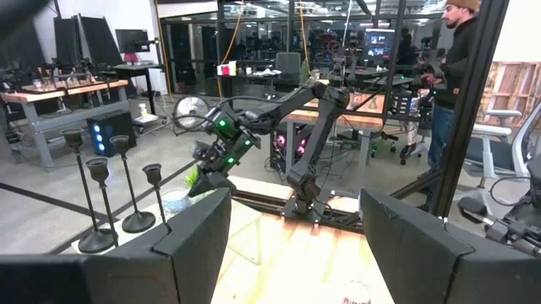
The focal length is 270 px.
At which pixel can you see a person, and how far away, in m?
(452,77), 1.548 m

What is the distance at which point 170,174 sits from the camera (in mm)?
2494

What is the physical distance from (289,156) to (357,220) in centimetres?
134.5

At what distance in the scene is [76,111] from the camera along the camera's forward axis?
2759 millimetres

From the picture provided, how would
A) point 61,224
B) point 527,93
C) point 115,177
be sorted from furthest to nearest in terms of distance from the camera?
1. point 527,93
2. point 115,177
3. point 61,224

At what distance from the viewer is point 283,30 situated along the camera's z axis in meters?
3.699

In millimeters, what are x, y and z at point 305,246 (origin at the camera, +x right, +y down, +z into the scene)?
(98, 271, 814)

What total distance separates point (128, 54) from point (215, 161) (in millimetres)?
3304

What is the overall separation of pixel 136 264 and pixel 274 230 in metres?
0.861

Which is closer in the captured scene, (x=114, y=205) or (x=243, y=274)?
(x=243, y=274)

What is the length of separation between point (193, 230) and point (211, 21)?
13.520 ft

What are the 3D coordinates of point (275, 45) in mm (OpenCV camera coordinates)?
(37, -1522, 3778)

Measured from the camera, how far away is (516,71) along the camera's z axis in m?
3.457

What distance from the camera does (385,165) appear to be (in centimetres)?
286.8

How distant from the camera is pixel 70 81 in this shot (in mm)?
2297

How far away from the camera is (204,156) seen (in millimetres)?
641

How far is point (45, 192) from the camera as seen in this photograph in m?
2.235

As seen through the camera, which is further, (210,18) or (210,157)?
(210,18)
